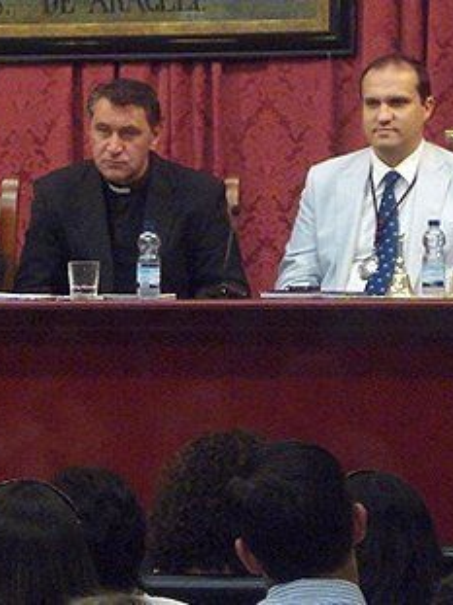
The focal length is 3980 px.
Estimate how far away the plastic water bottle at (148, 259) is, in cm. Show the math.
Edges: (148, 222), (148, 298)
Actual size: about 21.7 cm
Size in pixels = 298 - 222 = 76 px
Distance from the camera = focal length * actual size / size in pixels = 3980 * 21.7 / 76 = 1136.4 cm
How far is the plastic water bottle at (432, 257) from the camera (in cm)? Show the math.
Edges: (439, 220), (432, 296)
Actual size: about 21.3 cm
Size in pixels = sqrt((439 - 432)^2 + (296 - 220)^2) = 76 px
Distance from the camera = focal length * actual size / size in pixels = 3980 * 21.3 / 76 = 1115.4 cm
